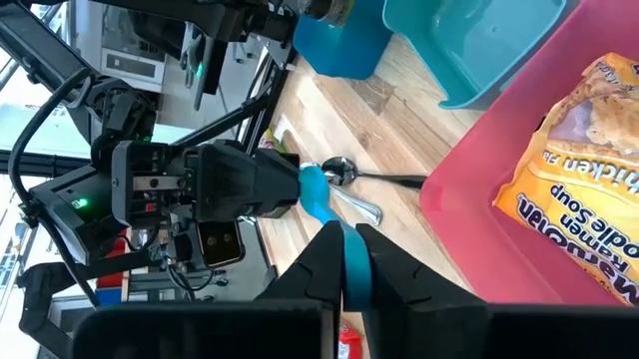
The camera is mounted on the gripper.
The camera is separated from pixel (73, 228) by 25 cm.
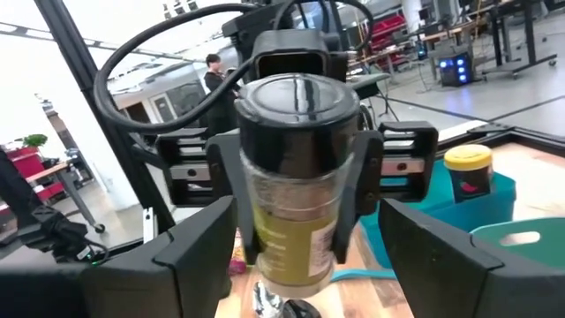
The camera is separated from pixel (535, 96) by 294 cm.
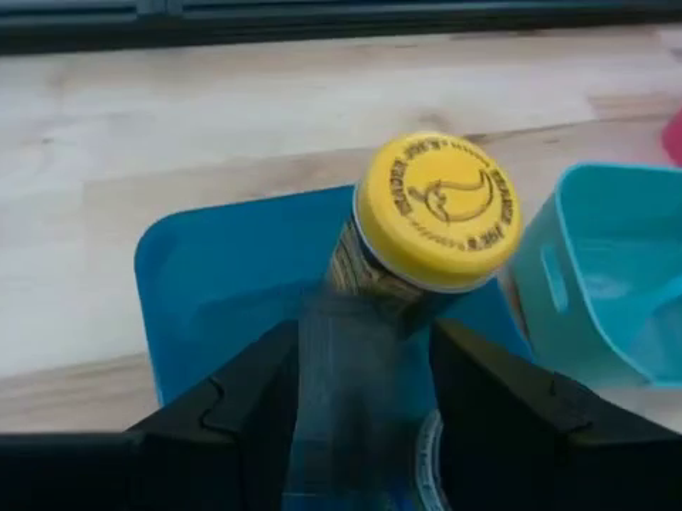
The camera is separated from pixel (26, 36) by 26 cm.
